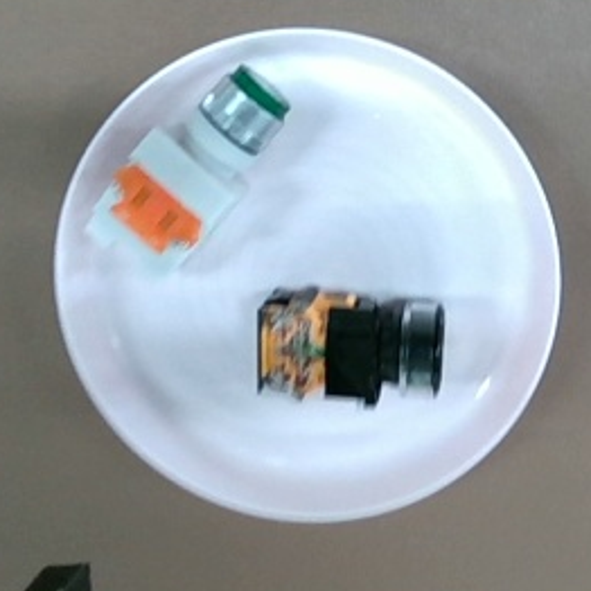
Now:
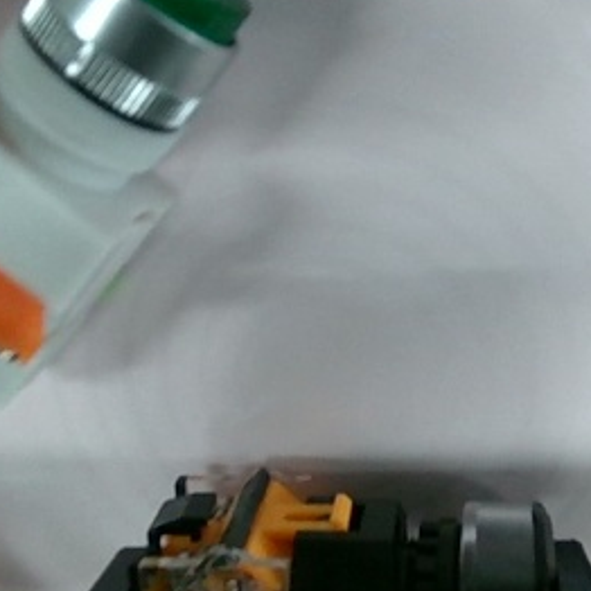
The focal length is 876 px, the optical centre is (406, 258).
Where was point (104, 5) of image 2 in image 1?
[236, 101]
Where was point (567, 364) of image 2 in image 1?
[423, 268]
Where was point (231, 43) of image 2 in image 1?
[282, 120]
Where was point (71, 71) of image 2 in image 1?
[223, 126]
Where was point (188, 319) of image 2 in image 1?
[249, 245]
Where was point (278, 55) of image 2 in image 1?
[298, 126]
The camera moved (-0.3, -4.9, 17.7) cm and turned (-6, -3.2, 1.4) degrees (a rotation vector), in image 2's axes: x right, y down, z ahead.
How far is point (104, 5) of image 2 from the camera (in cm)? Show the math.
Match in image 1: (236, 101)
Lens distortion: small
Corrected for the turn = (236, 101) rotated by (6, 3.2, -1.4) degrees = (278, 10)
Shift in x = 278 - 104 = 174 px
Pixels from centre = 278 - 406 = -128 px
Depth = (focal length * move right - pixels from centre * move ahead) / shift = (876 * (-0.3) - (-128) * 17.7) / 174 = (-262.8 - (-2265.6)) / 174 = 2002.8 / 174 = 11.5 cm
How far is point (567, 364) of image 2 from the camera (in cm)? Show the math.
Match in image 1: (423, 268)
Lens distortion: small
Corrected for the turn = (423, 268) rotated by (6, 3.2, -1.4) degrees = (471, 175)
Shift in y = 175 - 364 = -189 px
Pixels from centre = 175 - 258 = -83 px
Depth = (focal length * move down - pixels from centre * move ahead) / shift = (876 * (-4.9) - (-83) * 17.7) / (-189) = (-4292.4 - (-1469.1)) / (-189) = -2823.3 / (-189) = 14.9 cm
